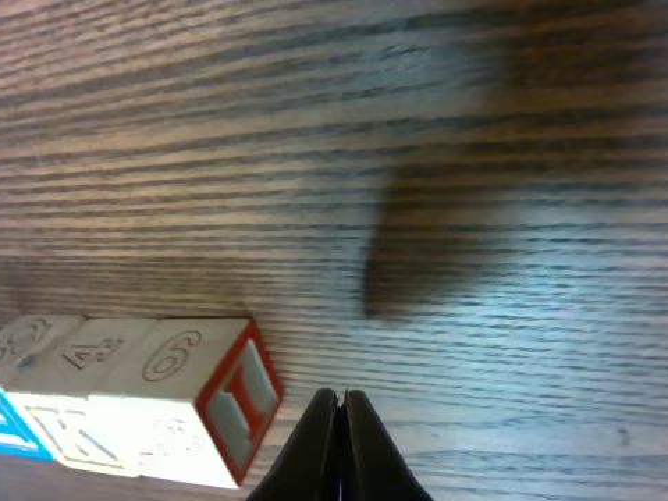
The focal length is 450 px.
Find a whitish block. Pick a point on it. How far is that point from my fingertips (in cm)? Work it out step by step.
Where the fingertips would meet: pixel (337, 414), depth ≈ 9.5 cm
Whitish block: pixel (50, 391), depth ≈ 11.0 cm
Forward = object depth - fingertip depth = 11.0 - 9.5 = 1.5 cm
Right of the fingertips ≈ -7.0 cm
Down from the fingertips ≈ 0.0 cm
Straight-line distance = √(forward² + right² + down²) = √(1.5² + (-7.0)² + 0.0²) = 7.2 cm
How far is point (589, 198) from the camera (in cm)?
7.9
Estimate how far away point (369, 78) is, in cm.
8.0
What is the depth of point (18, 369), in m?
0.121
